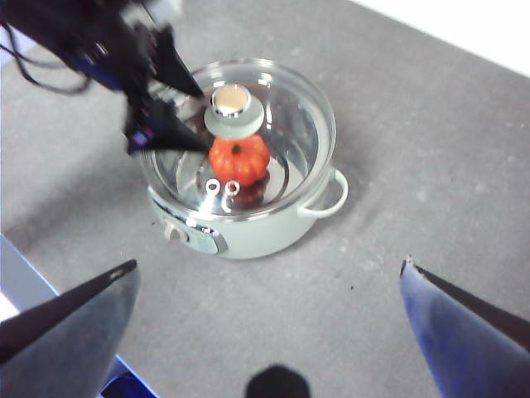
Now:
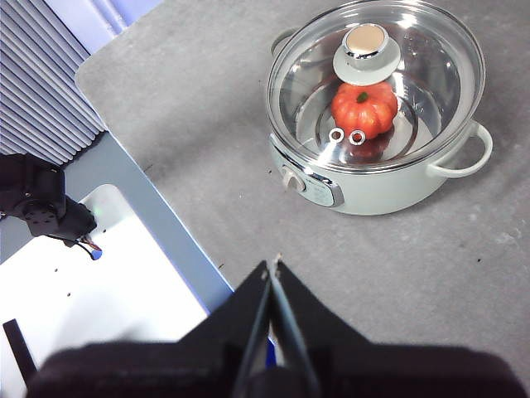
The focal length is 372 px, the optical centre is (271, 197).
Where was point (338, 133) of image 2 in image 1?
[214, 185]
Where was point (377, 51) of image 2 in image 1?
[242, 109]
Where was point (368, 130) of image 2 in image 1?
[243, 179]
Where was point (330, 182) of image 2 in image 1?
[211, 230]
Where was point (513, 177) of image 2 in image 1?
[370, 211]
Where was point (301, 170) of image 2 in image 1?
[183, 222]
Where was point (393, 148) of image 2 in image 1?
[270, 192]
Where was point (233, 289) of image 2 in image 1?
[118, 357]
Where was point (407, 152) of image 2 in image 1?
[281, 196]
